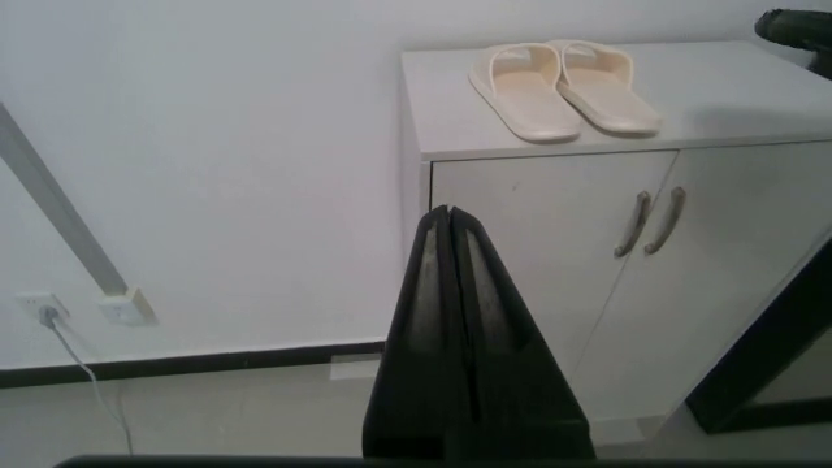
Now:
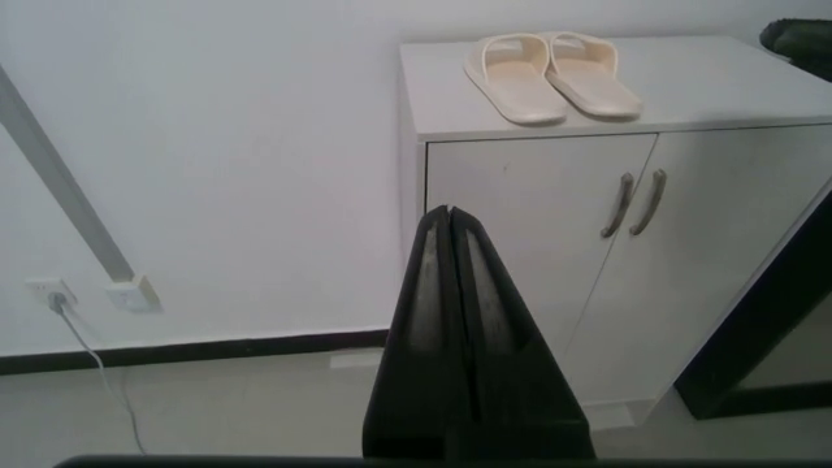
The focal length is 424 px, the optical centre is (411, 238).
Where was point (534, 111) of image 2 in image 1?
[547, 128]
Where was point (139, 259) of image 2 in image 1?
[133, 272]
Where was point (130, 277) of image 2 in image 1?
[124, 291]
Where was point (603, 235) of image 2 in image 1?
[617, 254]
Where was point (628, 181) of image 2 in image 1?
[645, 199]
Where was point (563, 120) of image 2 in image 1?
[577, 137]
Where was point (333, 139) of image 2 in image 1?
[332, 150]
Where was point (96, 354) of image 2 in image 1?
[88, 368]
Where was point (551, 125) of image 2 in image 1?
[565, 142]
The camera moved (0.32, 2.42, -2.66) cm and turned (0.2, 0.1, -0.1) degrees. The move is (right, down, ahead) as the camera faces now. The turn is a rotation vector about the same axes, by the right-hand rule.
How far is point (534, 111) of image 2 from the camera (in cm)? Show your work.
Match in image 1: (547, 128)
Lens distortion: small
With the camera's turn undone = (547, 128) rotated by (-0.2, -0.1, 0.1) degrees = (546, 130)
Shift in y = 130 - 111 = 19 px
Pixels from centre = 130 - 238 = -108 px
Depth = (focal length × move down - pixels from centre × move ahead) / shift = (424 × 2.42 - (-108) × (-2.66)) / 19 = (1026.08 - 287.28) / 19 = 738.8 / 19 = 38.9 cm
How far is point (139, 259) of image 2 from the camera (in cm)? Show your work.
Match in image 1: (133, 272)
Lens distortion: small
With the camera's turn undone = (133, 272) rotated by (-0.2, -0.1, 0.1) degrees = (132, 273)
Shift in y = 273 - 259 = 14 px
Pixels from centre = 273 - 238 = 35 px
Depth = (focal length × move down - pixels from centre × move ahead) / shift = (424 × 2.42 - 35 × (-2.66)) / 14 = (1026.08 - (-93.1)) / 14 = 1119.18 / 14 = 79.9 cm
